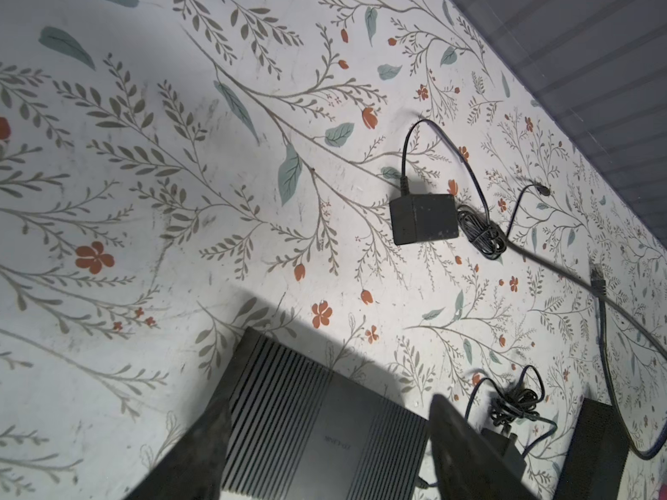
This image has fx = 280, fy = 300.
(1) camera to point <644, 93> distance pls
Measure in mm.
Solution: Approximately 373 mm.
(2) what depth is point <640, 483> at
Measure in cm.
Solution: Roughly 42.9 cm.
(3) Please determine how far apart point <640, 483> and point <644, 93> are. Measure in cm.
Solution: It's about 51.8 cm.
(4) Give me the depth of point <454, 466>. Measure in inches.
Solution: I'd estimate 3.0 in.
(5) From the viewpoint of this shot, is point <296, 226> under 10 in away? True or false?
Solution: true
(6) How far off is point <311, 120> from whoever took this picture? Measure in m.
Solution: Roughly 0.204 m.
